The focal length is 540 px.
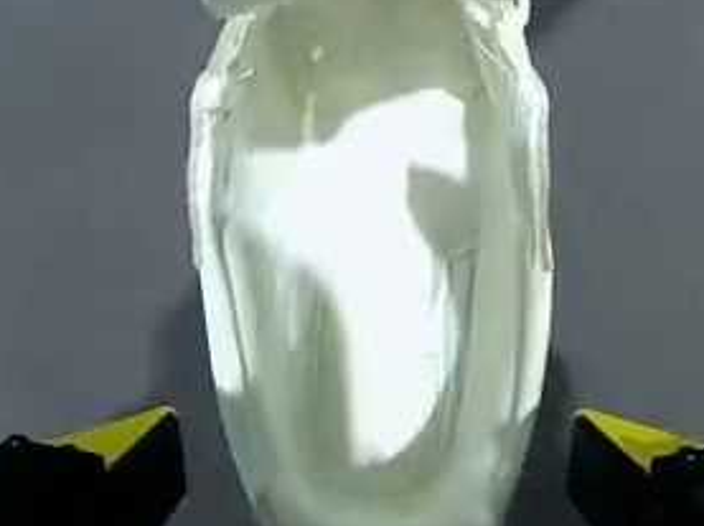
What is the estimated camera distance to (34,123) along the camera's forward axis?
212 millimetres

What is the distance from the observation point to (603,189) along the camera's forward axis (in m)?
0.215

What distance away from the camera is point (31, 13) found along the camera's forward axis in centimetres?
21.4

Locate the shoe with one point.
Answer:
(382, 306)

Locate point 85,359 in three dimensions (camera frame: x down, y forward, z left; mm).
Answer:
(43, 210, 115)

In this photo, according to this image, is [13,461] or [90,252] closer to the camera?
[13,461]

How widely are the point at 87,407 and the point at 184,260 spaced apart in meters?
0.080

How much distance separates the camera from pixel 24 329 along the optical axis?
209 millimetres

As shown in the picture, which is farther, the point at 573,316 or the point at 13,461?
the point at 573,316

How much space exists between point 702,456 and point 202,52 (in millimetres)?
226

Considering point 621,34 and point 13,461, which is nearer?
point 13,461

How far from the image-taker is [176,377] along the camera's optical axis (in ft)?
0.689

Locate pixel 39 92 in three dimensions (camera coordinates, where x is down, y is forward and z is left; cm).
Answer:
(-7.6, 21.3, 14.9)

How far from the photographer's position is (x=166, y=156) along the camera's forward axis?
8.39 inches

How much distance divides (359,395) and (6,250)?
0.559ft

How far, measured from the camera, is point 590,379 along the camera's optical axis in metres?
0.212

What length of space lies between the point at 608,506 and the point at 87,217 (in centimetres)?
21.5

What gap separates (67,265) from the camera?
21.1 centimetres
